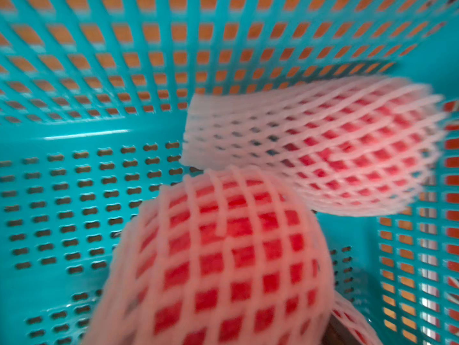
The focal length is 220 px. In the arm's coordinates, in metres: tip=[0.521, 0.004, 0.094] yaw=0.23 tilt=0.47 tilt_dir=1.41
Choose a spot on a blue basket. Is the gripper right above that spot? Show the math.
Blue basket: pixel (59, 86)
Spot straight below the gripper: (207, 256)
Offset right in the picture ≈ -0.082 m
Offset up in the picture ≈ 0.099 m
Picture right, in the arm's axes = (cos(yaw), sin(yaw)) = (cos(0.23), sin(0.23)) = (0.974, 0.228)
Picture up, in the arm's axes = (-sin(yaw), cos(yaw)) = (-0.228, 0.974)
Move = offset right * picture right + offset up * picture up = -0.082 * (0.974, 0.228) + 0.099 * (-0.228, 0.974) = (-0.102, 0.078) m
New position = tip + move = (0.521, 0.004) + (-0.102, 0.078) = (0.419, 0.082) m
Distance to move = sqrt((-0.102)^2 + 0.078^2) = 0.128 m
Lined up (within 0.02 m)? 0.128 >= 0.02, so no
